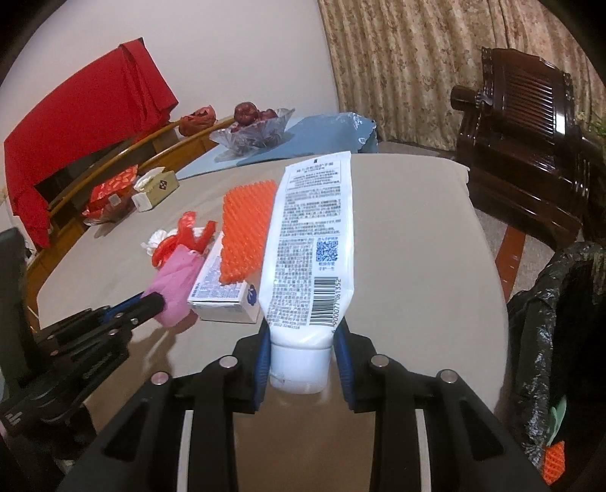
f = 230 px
### What does the white printed tube measure across, in centimeters? Format: JSON
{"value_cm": 4.4}

